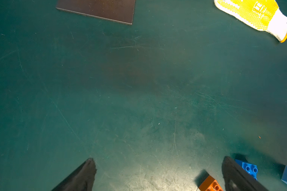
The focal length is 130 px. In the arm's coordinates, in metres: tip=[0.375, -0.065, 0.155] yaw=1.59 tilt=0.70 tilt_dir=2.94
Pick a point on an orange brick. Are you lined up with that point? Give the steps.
Orange brick: pixel (211, 184)
Where the gripper would land if it went straight down: (144, 129)
Gap right in the image ≈ 0.114 m
Gap up in the image ≈ -0.085 m
Image right, in the arm's axes = (cos(yaw), sin(yaw)) = (cos(1.59), sin(1.59)) = (-0.019, 1.000)
Image up, in the arm's axes = (-sin(yaw), cos(yaw)) = (-1.000, -0.019)
Move = gap right * image right + gap up * image up = 0.114 * (-0.019, 1.000) + (-0.085) * (-1.000, -0.019) = (0.083, 0.116) m
New position = tip + move = (0.375, -0.065) + (0.083, 0.116) = (0.458, 0.051) m
Length of the move = sqrt(0.083^2 + 0.116^2) = 0.143 m
Lined up (within 0.02 m)? 0.143 >= 0.02, so no
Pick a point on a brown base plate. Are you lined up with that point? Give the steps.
Brown base plate: pixel (97, 8)
Where the gripper would land if it went straight down: (144, 129)
Gap right in the image ≈ -0.103 m
Gap up in the image ≈ 0.226 m
Image right, in the arm's axes = (cos(yaw), sin(yaw)) = (cos(1.59), sin(1.59)) = (-0.019, 1.000)
Image up, in the arm's axes = (-sin(yaw), cos(yaw)) = (-1.000, -0.019)
Move = gap right * image right + gap up * image up = -0.103 * (-0.019, 1.000) + 0.226 * (-1.000, -0.019) = (-0.224, -0.107) m
New position = tip + move = (0.375, -0.065) + (-0.224, -0.107) = (0.151, -0.172) m
Length of the move = sqrt((-0.224)^2 + (-0.107)^2) = 0.248 m
Lined up (within 0.02 m)? 0.248 >= 0.02, so no
